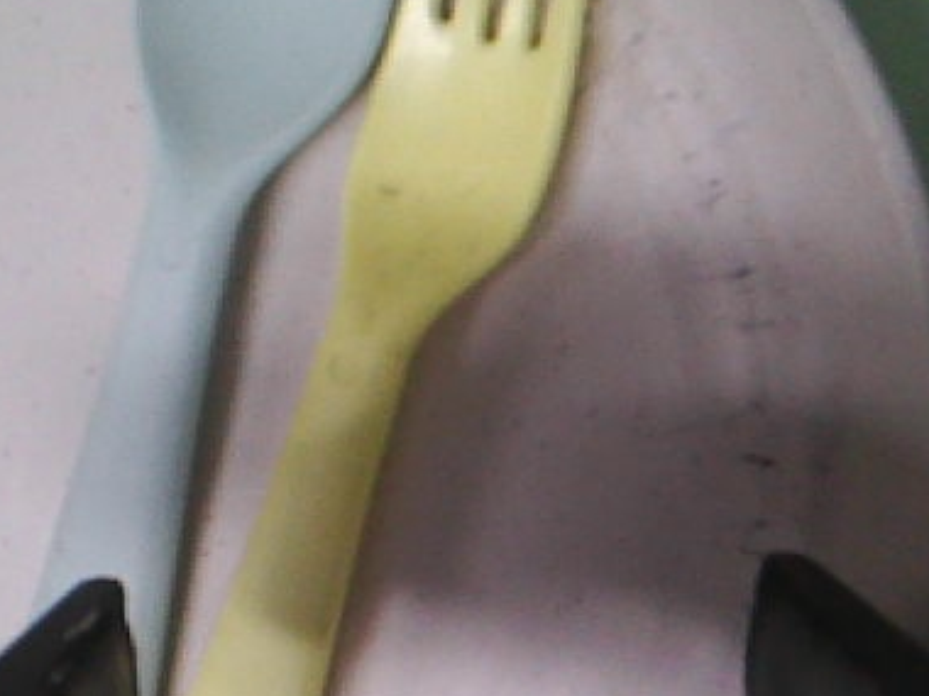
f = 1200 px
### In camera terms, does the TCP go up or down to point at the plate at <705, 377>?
Up.

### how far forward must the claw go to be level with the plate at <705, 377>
Approximately 3.1 cm.

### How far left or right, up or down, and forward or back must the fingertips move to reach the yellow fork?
0.1 cm right / 4.9 cm up / 3.8 cm forward.

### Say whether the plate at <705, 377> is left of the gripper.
No.

